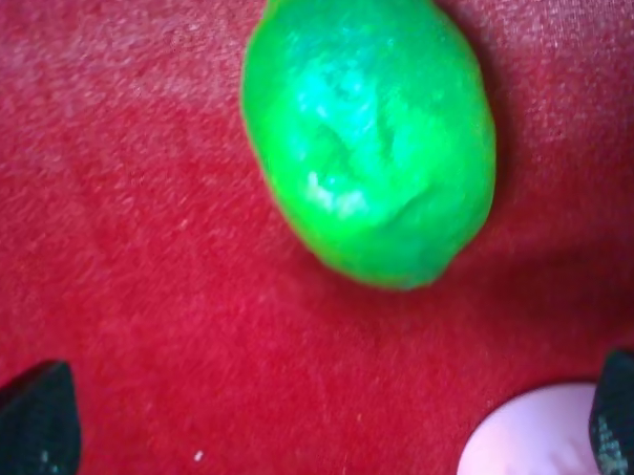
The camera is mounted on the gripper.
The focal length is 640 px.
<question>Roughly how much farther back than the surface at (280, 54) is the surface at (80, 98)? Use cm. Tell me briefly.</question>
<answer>Something like 6.1 cm.</answer>
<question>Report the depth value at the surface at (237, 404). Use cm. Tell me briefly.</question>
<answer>The camera is 24.3 cm from the surface at (237, 404).</answer>
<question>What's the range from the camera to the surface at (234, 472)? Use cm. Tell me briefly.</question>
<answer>Roughly 25.4 cm from the viewpoint.</answer>
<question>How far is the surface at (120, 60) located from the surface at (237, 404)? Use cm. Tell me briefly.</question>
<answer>It's about 13.0 cm.</answer>
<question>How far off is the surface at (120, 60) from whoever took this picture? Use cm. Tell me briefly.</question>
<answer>20.1 cm.</answer>
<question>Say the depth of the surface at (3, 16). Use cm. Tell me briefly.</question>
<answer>I'd say 19.7 cm.</answer>
